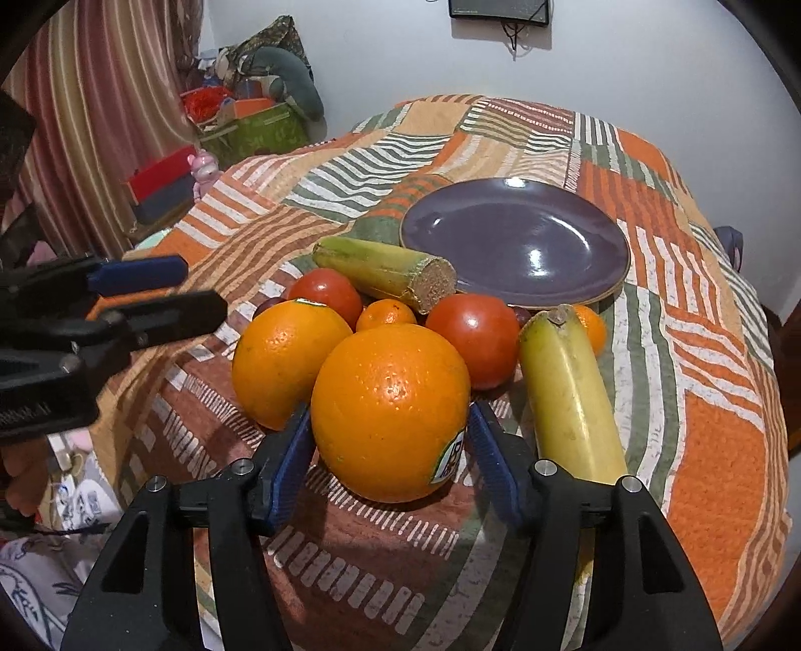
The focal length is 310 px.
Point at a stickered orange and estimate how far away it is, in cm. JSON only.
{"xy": [390, 398], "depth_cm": 9.2}
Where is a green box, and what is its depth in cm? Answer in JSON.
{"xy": [276, 129], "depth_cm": 122.2}
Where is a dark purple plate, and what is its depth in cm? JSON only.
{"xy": [532, 245], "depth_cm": 22.8}
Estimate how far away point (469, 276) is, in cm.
20.1
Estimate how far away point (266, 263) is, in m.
0.24
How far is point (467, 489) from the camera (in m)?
0.11
